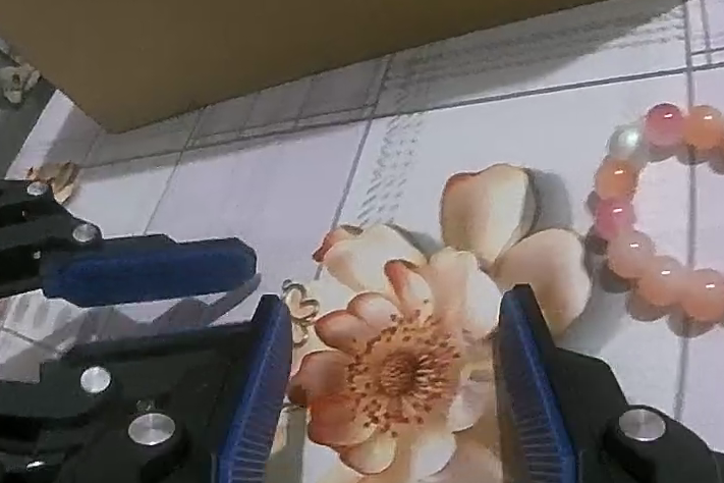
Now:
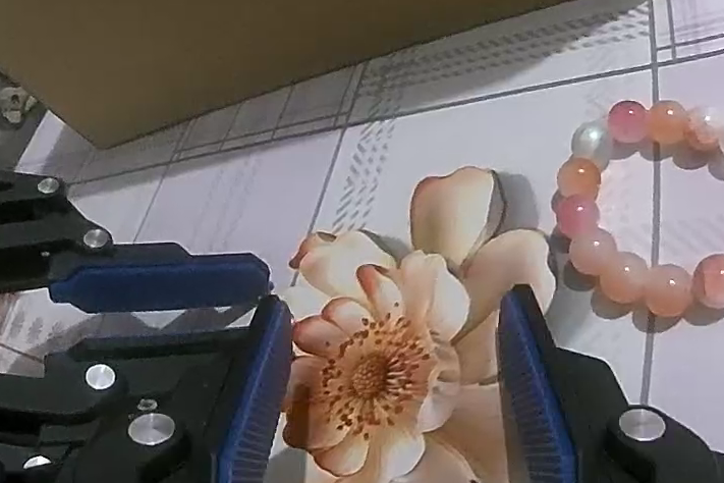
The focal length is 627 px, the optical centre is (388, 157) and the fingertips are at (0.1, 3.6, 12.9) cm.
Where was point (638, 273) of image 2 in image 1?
[676, 277]
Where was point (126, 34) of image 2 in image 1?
[147, 20]
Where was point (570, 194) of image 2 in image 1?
[607, 196]
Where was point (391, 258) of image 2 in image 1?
[420, 254]
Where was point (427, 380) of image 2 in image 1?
[457, 379]
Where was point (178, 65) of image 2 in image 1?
[198, 53]
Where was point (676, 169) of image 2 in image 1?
[711, 174]
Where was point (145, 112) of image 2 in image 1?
[157, 97]
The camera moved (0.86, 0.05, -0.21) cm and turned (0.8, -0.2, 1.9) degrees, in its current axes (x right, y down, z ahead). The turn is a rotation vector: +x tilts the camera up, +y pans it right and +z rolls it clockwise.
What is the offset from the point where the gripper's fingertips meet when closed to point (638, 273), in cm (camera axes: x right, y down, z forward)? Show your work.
In image 1: (676, 277)
Lens distortion: too large to triangulate
Depth by eye ≈ 11.1 cm
Right of the camera ≈ 4.7 cm
Down from the camera ≈ 2.2 cm
Offset = (right, down, depth) - fingertips = (4.7, 2.2, 11.1) - (0.1, 3.6, 12.9) = (4.6, -1.4, -1.8) cm
Between the fingers? no
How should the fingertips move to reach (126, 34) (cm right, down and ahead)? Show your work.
In image 1: (147, 20)
Lens distortion: too large to triangulate
Depth by eye ≈ 22.3 cm
Right of the camera ≈ -10.1 cm
Down from the camera ≈ -4.7 cm
Offset = (right, down, depth) - fingertips = (-10.1, -4.7, 22.3) - (0.1, 3.6, 12.9) = (-10.2, -8.3, 9.4) cm
Between the fingers? no
